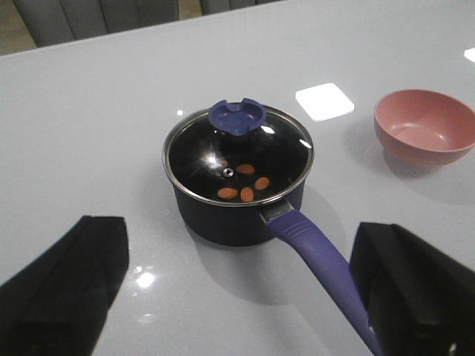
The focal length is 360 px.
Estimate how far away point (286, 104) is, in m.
0.623
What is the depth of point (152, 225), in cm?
45.2
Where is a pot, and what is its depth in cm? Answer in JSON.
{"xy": [223, 194], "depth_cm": 37.9}
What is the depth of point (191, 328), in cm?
36.5
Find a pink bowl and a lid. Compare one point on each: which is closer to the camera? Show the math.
Pink bowl: pixel (424, 127), depth ≈ 52.9 cm
Lid: pixel (236, 168), depth ≈ 40.3 cm
Depths: 40.3 < 52.9
Closer: lid
